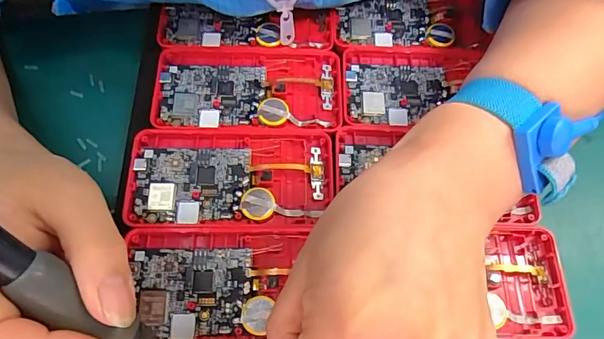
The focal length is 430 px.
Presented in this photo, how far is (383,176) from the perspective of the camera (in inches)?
6.70

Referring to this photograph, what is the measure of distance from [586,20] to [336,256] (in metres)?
0.16

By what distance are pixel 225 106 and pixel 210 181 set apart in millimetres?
53

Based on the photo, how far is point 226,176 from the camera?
0.26 m

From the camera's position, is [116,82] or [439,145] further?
[116,82]

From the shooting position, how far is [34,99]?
0.29 meters

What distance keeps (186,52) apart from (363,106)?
126 millimetres

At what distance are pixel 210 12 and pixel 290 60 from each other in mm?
70

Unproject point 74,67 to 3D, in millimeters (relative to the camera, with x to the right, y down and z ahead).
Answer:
(-163, -73, 307)

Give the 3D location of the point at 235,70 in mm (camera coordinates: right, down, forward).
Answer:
(-45, -67, 290)

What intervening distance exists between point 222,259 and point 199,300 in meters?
0.02

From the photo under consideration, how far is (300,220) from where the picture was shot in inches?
9.88

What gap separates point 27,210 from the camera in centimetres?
15.6

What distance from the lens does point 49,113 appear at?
29.1 centimetres

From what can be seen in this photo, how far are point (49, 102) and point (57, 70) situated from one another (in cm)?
2.8

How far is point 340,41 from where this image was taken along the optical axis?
301 millimetres

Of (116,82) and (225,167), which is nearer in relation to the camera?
(225,167)

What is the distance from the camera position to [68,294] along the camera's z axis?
145mm

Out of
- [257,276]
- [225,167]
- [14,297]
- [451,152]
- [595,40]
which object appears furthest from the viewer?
[225,167]

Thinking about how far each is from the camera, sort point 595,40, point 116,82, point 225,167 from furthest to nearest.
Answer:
point 116,82 > point 225,167 > point 595,40

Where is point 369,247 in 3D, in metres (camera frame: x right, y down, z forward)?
(0.023, 0.027, 0.145)

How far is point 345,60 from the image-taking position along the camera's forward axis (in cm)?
29.6
